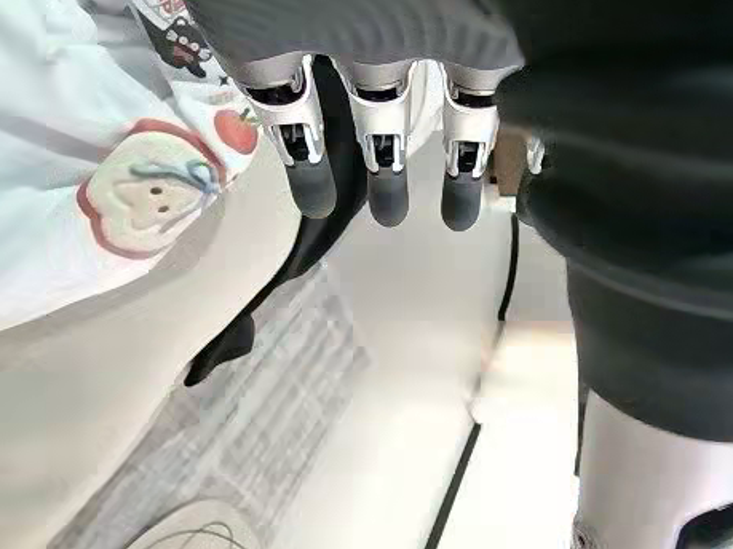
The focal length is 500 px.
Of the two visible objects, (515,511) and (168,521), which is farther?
(515,511)

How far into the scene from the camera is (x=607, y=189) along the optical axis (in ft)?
0.197

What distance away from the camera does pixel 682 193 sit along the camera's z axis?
5.3cm

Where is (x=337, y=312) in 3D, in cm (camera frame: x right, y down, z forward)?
(-6.7, 9.0, 118.9)

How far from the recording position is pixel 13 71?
262 mm

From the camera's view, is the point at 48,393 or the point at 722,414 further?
the point at 48,393

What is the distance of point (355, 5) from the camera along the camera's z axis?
0.074 metres

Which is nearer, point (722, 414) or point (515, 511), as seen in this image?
point (722, 414)

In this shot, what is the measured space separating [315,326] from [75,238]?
2.736 ft

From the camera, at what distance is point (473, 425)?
219.0 cm

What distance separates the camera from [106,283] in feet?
1.046

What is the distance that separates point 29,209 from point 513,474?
2042 millimetres

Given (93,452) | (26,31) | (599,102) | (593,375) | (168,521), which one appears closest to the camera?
(599,102)

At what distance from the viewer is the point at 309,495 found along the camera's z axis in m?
1.175

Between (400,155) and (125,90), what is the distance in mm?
199

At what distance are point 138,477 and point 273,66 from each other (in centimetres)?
83.6

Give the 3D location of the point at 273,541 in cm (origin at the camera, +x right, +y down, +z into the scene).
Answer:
(-20.7, 60.0, 108.8)

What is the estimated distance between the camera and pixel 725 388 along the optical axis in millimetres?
62

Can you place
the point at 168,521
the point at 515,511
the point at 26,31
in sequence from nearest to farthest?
the point at 26,31, the point at 168,521, the point at 515,511

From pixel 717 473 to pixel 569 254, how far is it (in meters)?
0.046

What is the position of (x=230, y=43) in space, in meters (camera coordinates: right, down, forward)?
(-0.022, -0.038, 0.090)

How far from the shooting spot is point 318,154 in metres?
0.147

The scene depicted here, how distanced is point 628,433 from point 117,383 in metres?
0.357
